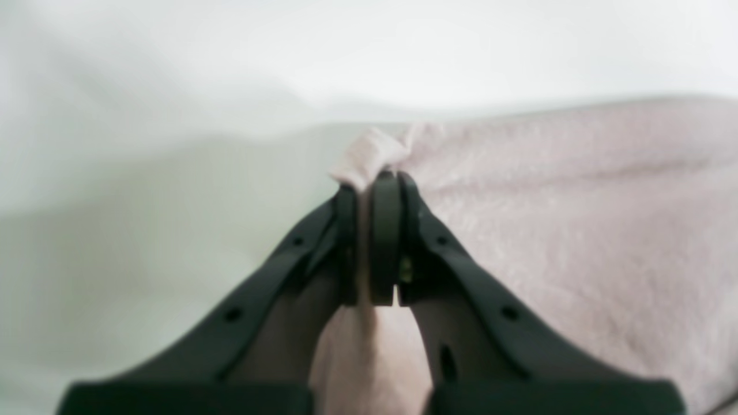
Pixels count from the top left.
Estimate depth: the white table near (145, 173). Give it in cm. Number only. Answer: 12.7
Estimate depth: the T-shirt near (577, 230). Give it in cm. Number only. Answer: 14.9
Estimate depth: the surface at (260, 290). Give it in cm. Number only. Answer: 6.6
